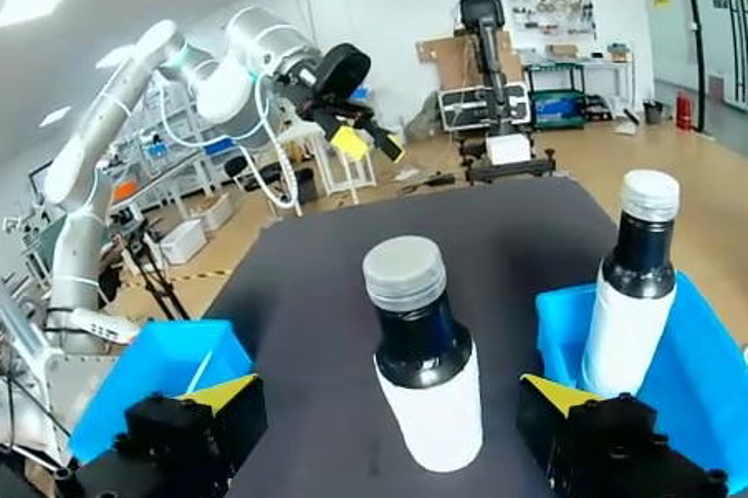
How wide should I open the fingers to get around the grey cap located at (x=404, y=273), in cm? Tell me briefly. About 3.8 centimetres across.
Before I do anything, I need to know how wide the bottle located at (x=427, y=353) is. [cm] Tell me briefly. Best guess: 5.7 centimetres.
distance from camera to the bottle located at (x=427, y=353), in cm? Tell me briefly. That's 18.4 centimetres.
